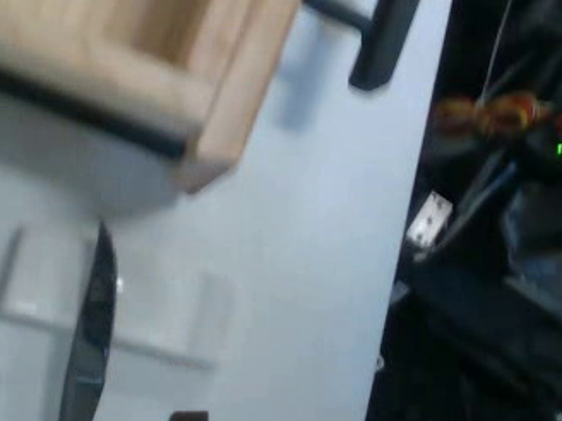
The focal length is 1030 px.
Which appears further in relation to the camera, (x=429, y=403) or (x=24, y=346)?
(x=429, y=403)

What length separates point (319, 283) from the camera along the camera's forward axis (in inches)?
19.57

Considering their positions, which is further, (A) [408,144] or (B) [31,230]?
(A) [408,144]

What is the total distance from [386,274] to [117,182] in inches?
5.43

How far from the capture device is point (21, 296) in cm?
44.0

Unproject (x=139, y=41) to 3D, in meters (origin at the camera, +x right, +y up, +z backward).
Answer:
(-0.063, 0.075, -0.467)

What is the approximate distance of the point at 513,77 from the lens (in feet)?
2.725

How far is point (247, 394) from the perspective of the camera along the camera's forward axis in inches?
18.89

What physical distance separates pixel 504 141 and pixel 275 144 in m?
0.367

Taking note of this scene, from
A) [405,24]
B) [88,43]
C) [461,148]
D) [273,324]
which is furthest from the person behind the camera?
[461,148]

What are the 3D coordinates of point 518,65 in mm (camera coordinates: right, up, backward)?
(185, 113, -829)

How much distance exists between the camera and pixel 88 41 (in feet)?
1.219

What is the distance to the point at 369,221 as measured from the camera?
0.508 metres

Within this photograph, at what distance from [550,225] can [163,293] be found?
0.418 m

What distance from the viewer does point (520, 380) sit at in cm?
89.1

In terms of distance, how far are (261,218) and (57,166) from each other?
9.8 centimetres

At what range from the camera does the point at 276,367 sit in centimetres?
48.5

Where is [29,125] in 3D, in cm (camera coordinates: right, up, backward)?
(-11.4, 3.9, -47.1)

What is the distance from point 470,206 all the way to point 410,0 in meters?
0.437

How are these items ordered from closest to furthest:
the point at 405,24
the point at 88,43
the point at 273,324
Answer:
the point at 88,43
the point at 405,24
the point at 273,324

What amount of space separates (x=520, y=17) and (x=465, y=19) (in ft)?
0.140

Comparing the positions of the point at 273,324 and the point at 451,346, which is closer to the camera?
the point at 273,324

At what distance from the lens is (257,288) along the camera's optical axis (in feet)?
1.602
